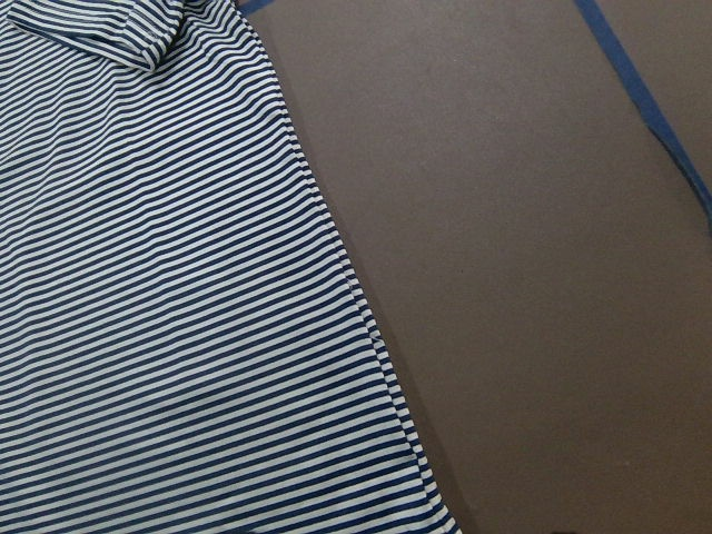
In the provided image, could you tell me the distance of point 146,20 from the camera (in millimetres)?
348

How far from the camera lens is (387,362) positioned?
0.905 ft

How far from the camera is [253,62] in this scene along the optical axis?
1.107 ft

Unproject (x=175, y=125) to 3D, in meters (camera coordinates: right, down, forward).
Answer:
(-0.121, -0.093, 0.342)

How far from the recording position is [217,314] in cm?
30.8

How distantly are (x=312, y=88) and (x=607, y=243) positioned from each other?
198 mm

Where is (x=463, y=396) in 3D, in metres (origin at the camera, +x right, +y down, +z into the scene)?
(0.055, 0.069, 0.269)

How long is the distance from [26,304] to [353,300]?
226mm

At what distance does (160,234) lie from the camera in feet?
1.081

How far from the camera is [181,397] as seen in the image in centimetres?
30.2

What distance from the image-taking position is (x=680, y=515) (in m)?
0.235

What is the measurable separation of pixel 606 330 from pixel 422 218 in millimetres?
112

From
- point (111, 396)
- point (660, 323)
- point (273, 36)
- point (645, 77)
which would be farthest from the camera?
point (273, 36)

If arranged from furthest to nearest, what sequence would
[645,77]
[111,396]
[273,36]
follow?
[273,36] > [111,396] > [645,77]

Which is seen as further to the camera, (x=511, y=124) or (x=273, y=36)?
(x=273, y=36)

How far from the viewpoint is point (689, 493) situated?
0.236m

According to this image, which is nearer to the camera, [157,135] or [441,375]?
[441,375]

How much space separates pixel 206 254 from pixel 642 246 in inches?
9.65

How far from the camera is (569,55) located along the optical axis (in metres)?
0.289

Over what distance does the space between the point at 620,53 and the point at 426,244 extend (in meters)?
0.149

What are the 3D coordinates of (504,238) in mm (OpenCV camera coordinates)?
(80, -14, 279)

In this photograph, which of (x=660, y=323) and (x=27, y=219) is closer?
(x=660, y=323)

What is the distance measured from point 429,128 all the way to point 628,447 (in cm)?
19.7
